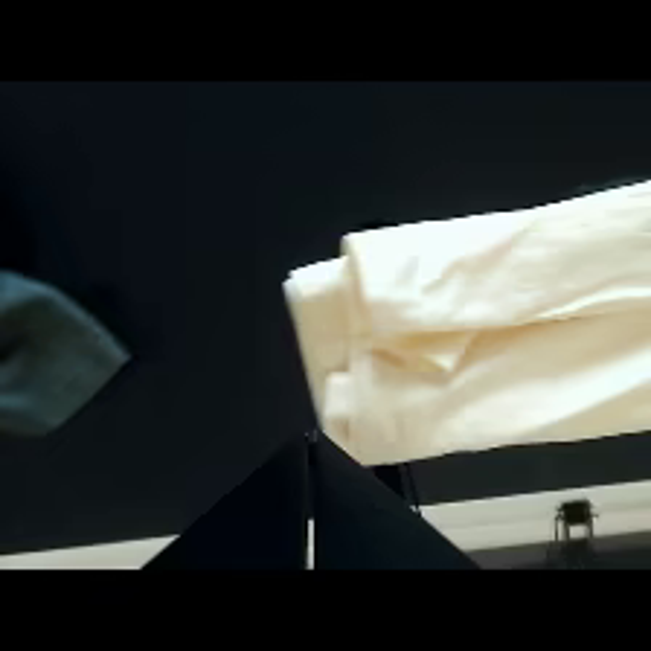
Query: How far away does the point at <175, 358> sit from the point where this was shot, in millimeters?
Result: The z-distance from the camera to the point at <175, 358> is 418 millimeters.
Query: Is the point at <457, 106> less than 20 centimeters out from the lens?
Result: no
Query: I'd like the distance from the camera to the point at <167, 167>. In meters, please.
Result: The point at <167, 167> has a depth from the camera of 0.402 meters.
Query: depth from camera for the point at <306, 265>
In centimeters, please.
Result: Measured from the camera, the point at <306, 265> is 40.0 centimeters away.
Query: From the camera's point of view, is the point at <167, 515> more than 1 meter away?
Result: no
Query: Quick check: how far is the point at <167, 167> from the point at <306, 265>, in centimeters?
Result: Between the point at <167, 167> and the point at <306, 265>, the distance is 9.9 centimeters.
